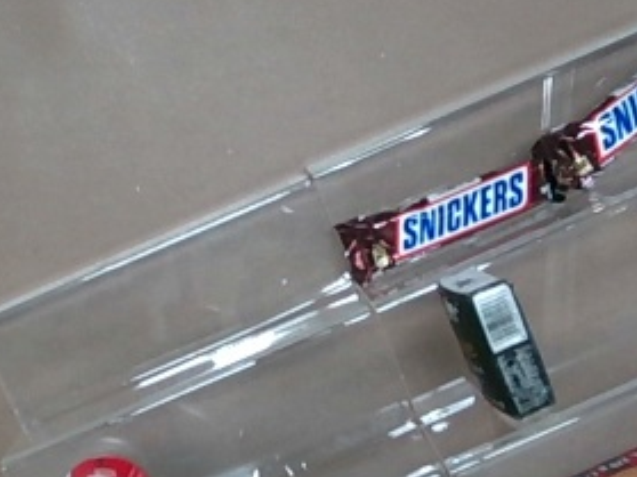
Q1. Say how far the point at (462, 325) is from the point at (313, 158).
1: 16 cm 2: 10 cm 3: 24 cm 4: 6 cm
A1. 1

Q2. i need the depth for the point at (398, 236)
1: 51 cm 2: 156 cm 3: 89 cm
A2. 1

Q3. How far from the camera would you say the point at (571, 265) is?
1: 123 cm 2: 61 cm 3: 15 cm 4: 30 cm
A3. 2

